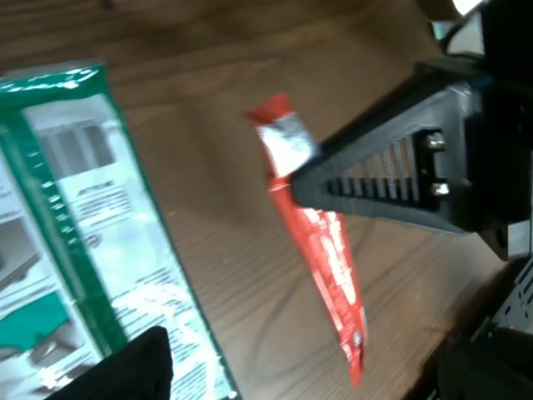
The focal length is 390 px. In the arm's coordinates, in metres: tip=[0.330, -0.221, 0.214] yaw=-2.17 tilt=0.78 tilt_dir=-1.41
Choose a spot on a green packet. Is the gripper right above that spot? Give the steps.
Green packet: at (55, 274)
Where the gripper would land: (134, 274)
Error right in the picture ≈ -0.047 m
Error up in the picture ≈ 0.004 m
Picture right, in the arm's axes = (cos(yaw), sin(yaw)) = (cos(-2.17), sin(-2.17)) = (-0.564, -0.826)
Picture up, in the arm's axes = (-sin(yaw), cos(yaw)) = (0.826, -0.564)
Move = error right · picture right + error up · picture up = -0.047 · (-0.564, -0.826) + 0.004 · (0.826, -0.564) = (0.030, 0.037) m
New position = tip + move = (0.330, -0.221) + (0.030, 0.037) = (0.360, -0.184) m
Distance to move = √(0.030² + 0.037²) = 0.048 m
Lined up (within 0.02 m)? 0.048 ≥ 0.02, so no
